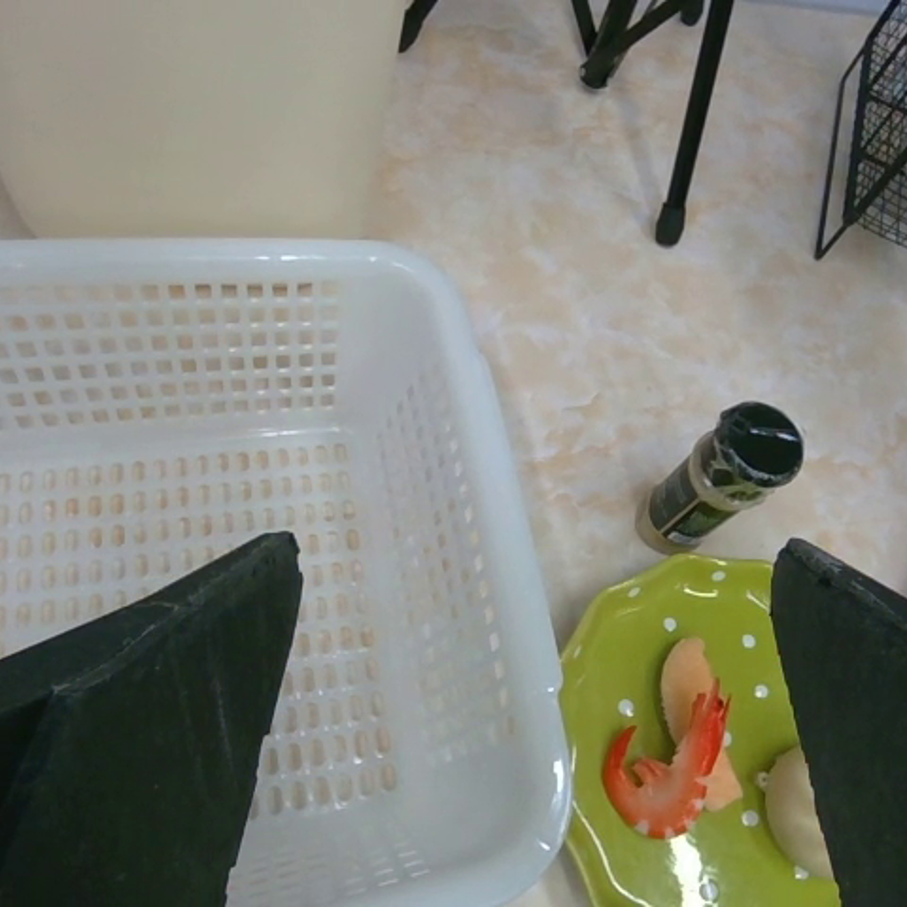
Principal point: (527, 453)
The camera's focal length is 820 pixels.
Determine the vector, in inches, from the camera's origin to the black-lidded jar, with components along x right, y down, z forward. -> (3.7, 0.1, 13.8)
